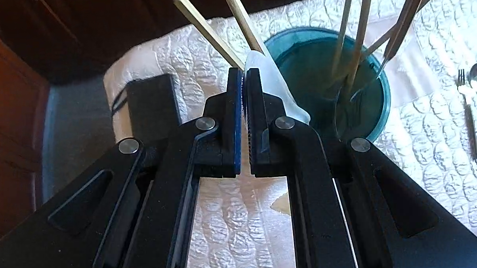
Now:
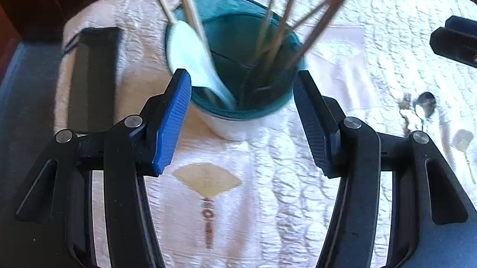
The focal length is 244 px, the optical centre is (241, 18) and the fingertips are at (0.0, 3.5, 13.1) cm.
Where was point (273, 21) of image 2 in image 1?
[347, 44]
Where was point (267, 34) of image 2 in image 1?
[342, 58]
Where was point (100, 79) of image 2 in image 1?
[164, 128]
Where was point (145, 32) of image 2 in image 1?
[201, 73]
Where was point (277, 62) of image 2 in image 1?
[355, 82]
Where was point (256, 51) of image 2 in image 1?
[332, 76]
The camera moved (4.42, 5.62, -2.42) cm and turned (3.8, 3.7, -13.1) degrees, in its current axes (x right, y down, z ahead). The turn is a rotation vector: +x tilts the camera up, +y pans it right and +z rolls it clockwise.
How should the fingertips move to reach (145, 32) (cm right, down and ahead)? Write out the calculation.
Same point in image 1: (201, 73)
Lens distortion: small
Without the rotation = (201, 73) rotated by (-3.8, -3.7, 13.1) degrees = (170, 78)
Shift in y = 78 − 32 = 46 px
Pixels from centre = 78 − 18 = 60 px
Depth = (focal length × move down − pixels from centre × move ahead) ÷ shift = (244 × 5.62 − 60 × (-2.42)) ÷ 46 = (1371.28 − (-145.2)) ÷ 46 = 1516.48 ÷ 46 = 33.0 cm
Right of the camera ≈ -13.6 cm
Down from the camera ≈ 2.0 cm
From the fingertips = (right, down, depth) − fingertips = (-13.6, 2.0, 33.0) − (0.0, 3.5, 13.1) = (-13.6, -1.5, 19.9) cm
If I closed now, would that point be between the fingertips? no
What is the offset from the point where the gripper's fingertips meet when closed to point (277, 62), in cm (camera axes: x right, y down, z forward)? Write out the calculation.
Same point in image 1: (355, 82)
Lens distortion: too large to triangulate
Depth by eye ≈ 22.9 cm
Right of the camera = (x − centre x) × depth ÷ focal length = (277 − 241) × 22.9 ÷ 244 = 3.4 cm
Down from the camera = (y − centre y) × depth ÷ focal length = (62 − 18) × 22.9 ÷ 244 = 4.1 cm
From the fingertips = (right, down, depth) − fingertips = (3.4, 4.1, 22.9) − (0.0, 3.5, 13.1) = (3.4, 0.6, 9.8) cm
If I closed now, would that point be between the fingertips? no
